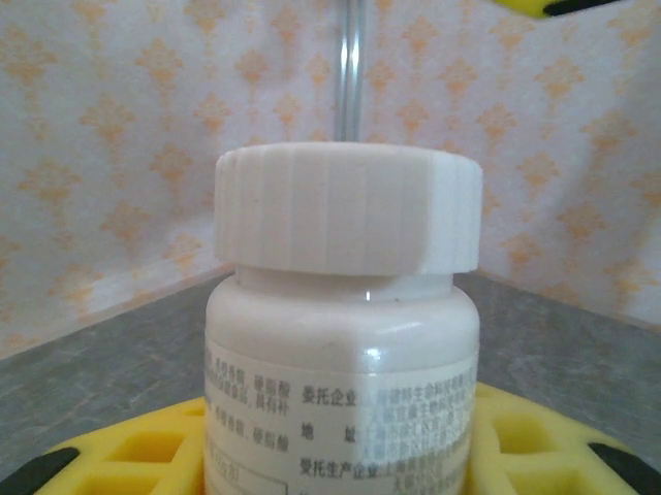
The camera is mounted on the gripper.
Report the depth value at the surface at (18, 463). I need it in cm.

approximately 29.9 cm

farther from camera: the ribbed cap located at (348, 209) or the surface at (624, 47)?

the surface at (624, 47)

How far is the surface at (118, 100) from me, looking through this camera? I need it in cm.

approximately 46.9 cm

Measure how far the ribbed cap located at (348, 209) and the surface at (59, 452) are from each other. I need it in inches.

approximately 2.3 in

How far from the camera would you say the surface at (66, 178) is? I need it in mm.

approximately 448 mm

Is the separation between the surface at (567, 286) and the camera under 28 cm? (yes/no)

no

